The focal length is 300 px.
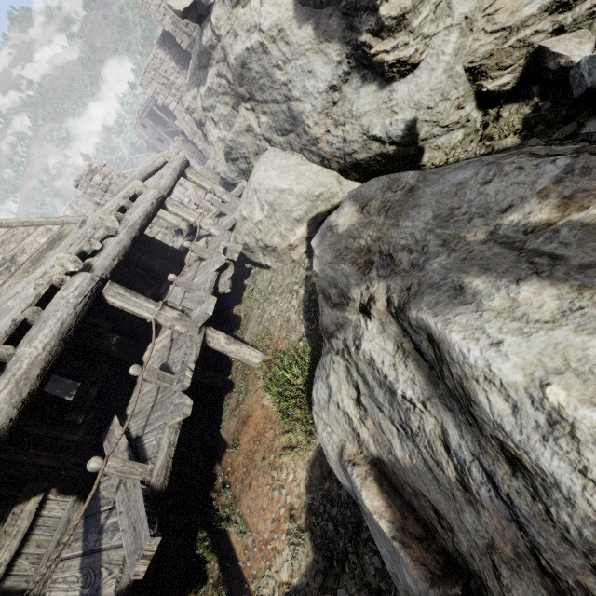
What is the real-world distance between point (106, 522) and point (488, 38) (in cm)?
989

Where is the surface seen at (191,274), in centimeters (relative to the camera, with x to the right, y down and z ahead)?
(-328, -73, 917)

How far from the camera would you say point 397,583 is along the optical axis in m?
2.51

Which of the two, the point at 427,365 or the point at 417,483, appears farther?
the point at 417,483

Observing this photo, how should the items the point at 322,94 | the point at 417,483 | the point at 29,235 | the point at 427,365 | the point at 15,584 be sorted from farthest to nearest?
the point at 29,235, the point at 322,94, the point at 15,584, the point at 417,483, the point at 427,365

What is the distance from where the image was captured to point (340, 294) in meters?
2.96

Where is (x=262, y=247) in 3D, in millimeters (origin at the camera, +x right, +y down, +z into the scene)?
(-1106, -1566, 9195)

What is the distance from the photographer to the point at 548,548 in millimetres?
1152

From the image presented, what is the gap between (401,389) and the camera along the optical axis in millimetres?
2021

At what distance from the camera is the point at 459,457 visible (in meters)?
1.60

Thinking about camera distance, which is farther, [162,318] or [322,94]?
[322,94]

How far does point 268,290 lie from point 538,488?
334 inches

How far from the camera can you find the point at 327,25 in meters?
6.06

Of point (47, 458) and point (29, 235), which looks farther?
point (29, 235)

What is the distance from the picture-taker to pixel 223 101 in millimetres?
9852

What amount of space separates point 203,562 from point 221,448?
2.11m

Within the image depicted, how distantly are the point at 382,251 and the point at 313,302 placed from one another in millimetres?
4837

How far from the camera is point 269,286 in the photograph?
30.7 ft

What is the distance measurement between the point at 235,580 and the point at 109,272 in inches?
246

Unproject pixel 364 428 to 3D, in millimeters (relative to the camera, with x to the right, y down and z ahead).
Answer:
(618, 1215, 2768)

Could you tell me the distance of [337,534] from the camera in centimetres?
428

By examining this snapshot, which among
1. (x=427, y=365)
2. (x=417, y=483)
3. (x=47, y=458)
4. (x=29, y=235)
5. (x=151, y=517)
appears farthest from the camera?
(x=29, y=235)

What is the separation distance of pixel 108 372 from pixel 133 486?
3.52 metres
